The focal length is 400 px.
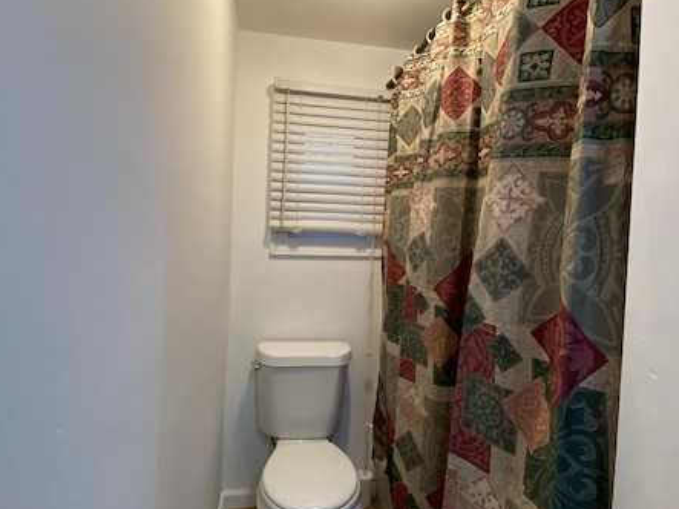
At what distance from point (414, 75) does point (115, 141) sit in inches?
50.5

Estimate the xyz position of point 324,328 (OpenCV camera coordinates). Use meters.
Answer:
(-0.07, 0.34, 1.90)

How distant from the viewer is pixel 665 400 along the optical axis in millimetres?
499

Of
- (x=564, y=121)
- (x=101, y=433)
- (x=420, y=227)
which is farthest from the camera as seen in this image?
(x=420, y=227)

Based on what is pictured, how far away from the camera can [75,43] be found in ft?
1.30

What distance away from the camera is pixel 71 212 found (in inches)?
16.3

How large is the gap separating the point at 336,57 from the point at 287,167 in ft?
1.92

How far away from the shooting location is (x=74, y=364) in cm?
43

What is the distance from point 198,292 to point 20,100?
736 mm

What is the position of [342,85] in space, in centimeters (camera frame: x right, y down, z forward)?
(1, -81, 184)

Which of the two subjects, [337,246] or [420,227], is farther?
[337,246]

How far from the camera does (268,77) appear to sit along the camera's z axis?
1.79m

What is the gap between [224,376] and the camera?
1741mm

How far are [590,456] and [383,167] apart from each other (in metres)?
1.43

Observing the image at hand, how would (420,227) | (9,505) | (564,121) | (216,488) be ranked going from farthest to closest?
(216,488) → (420,227) → (564,121) → (9,505)

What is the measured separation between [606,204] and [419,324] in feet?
2.29

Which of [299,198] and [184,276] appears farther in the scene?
[299,198]

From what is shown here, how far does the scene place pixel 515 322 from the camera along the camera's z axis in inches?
34.6

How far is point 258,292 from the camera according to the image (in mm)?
1850

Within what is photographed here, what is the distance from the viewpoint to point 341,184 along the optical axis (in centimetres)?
185

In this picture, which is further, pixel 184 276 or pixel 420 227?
pixel 420 227

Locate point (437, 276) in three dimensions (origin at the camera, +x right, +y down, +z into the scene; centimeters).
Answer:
(29, 6, 120)

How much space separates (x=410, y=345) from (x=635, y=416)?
2.68ft
